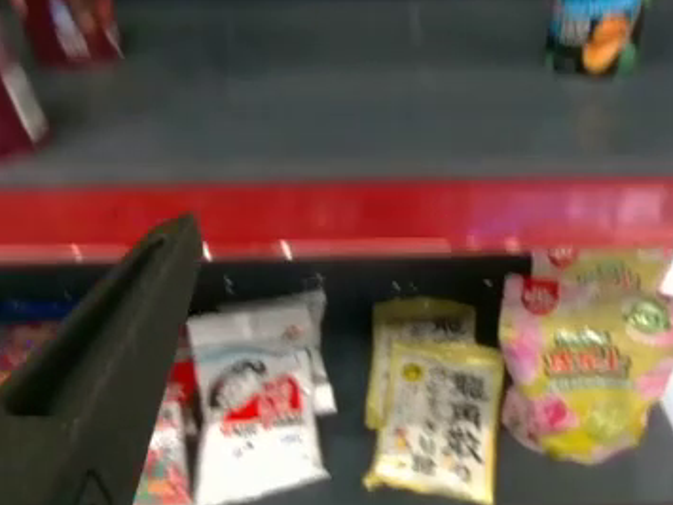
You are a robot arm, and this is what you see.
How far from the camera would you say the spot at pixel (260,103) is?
432 mm
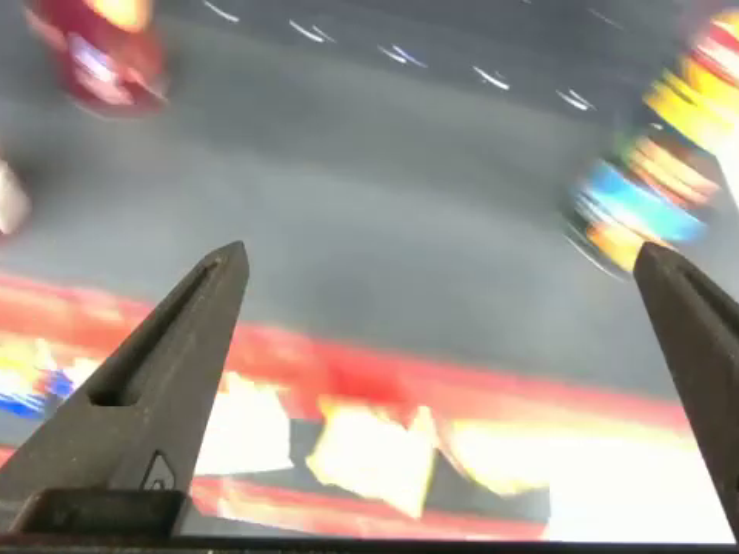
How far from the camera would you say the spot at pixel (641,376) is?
314 mm
